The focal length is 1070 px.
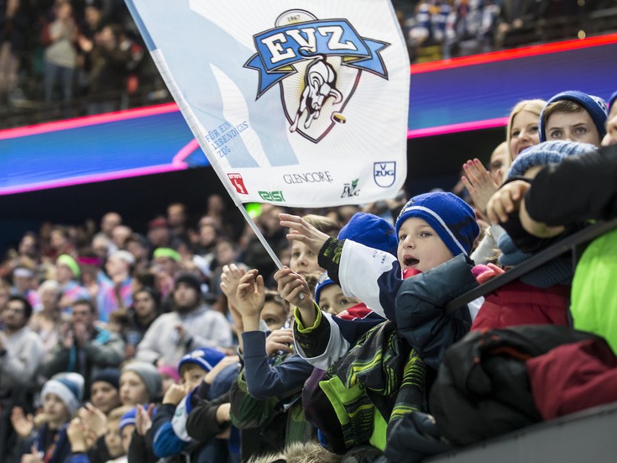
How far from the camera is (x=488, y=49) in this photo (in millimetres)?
10909

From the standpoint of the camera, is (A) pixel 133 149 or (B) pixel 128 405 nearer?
(B) pixel 128 405

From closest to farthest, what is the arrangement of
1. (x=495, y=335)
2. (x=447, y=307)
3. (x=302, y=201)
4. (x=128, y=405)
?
(x=495, y=335)
(x=447, y=307)
(x=302, y=201)
(x=128, y=405)

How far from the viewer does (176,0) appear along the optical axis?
3.76 meters

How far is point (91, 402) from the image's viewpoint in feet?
22.3

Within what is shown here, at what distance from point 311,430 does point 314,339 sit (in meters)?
0.63

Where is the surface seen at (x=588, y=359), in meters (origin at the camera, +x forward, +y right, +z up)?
(2.13, 0.55, -0.25)

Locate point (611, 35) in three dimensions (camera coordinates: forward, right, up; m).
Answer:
(10.09, 2.84, 1.83)

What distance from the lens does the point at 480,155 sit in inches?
454

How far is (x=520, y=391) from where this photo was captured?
2.23m

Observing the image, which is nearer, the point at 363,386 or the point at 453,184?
the point at 363,386

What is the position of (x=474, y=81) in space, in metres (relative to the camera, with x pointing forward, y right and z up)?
(10.94, 1.69, 1.53)

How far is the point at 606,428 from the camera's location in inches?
79.6

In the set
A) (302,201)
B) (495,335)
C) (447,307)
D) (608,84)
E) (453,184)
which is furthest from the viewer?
(453,184)

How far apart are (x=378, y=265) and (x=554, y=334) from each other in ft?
2.96

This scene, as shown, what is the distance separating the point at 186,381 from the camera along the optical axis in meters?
5.14

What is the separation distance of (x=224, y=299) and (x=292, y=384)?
3452 millimetres

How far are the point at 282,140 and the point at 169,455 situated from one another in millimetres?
1889

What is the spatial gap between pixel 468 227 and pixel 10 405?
559 cm

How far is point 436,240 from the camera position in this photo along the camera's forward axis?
10.3 feet

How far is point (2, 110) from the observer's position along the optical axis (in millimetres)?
14532

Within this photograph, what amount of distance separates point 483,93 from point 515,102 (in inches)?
17.9

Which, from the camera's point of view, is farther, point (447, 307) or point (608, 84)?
point (608, 84)
